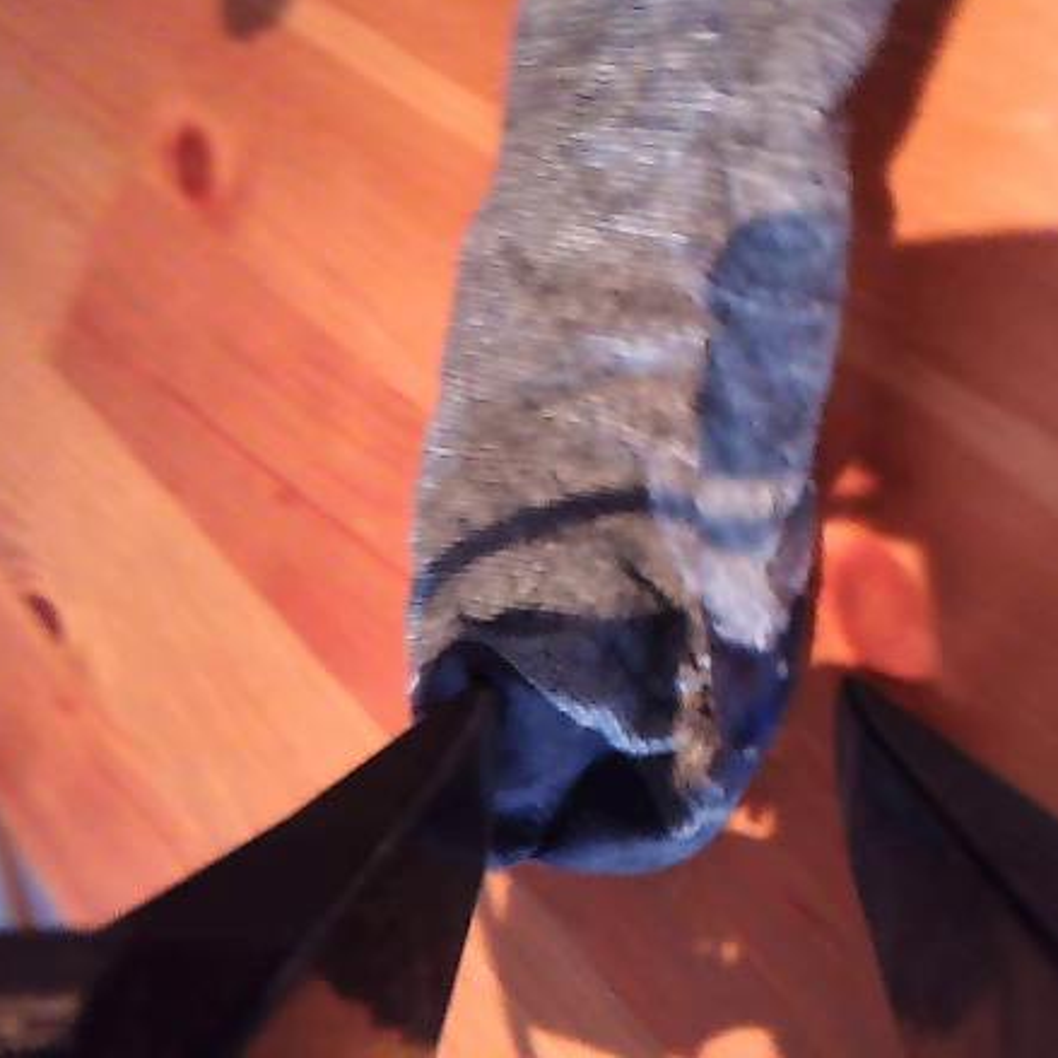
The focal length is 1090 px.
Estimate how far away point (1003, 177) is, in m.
0.130
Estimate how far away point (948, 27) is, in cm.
13.5
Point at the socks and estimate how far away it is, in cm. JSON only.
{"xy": [637, 456], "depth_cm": 11.6}
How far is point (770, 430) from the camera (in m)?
0.118
